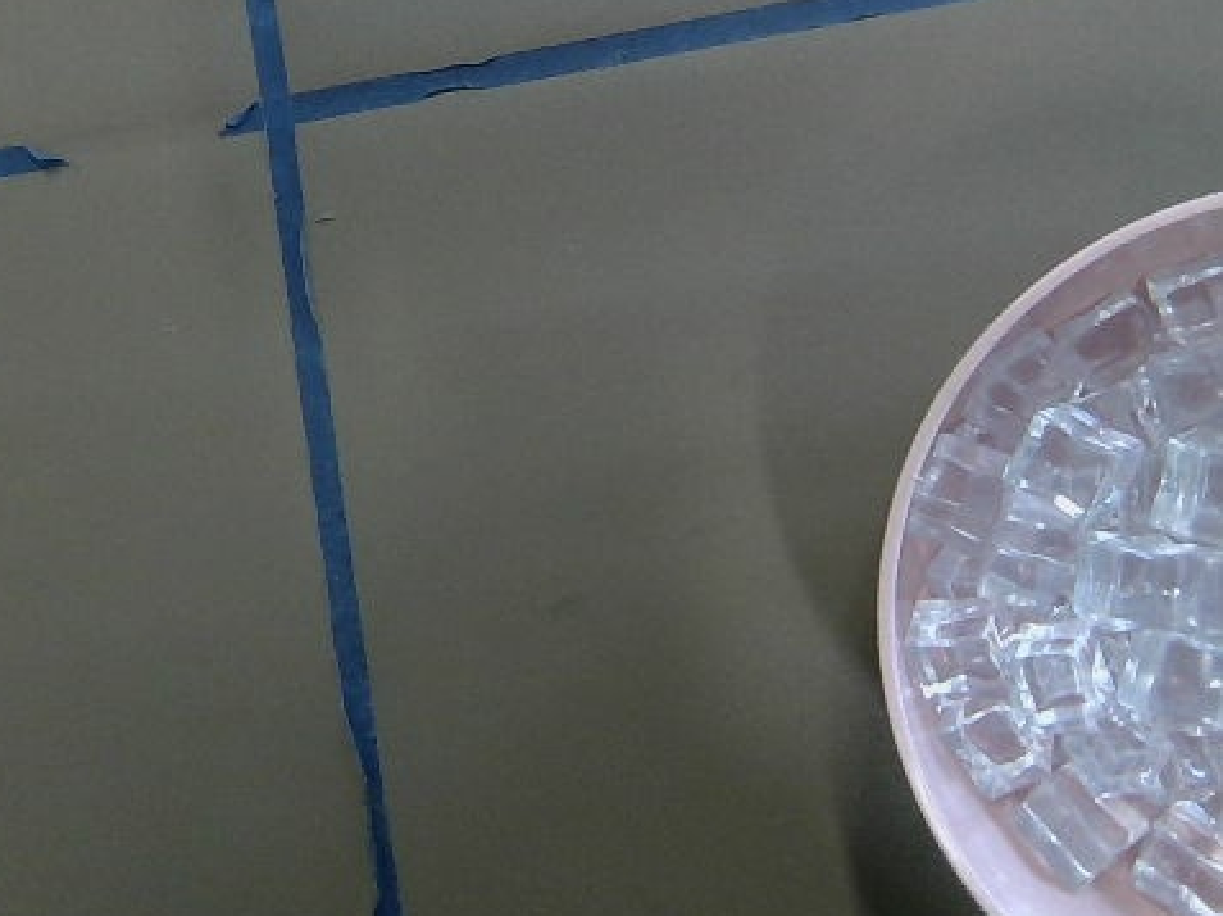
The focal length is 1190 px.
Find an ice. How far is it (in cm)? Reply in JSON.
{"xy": [1075, 832], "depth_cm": 30.7}
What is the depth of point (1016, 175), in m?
0.37
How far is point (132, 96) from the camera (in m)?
0.39
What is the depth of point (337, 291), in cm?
38.4
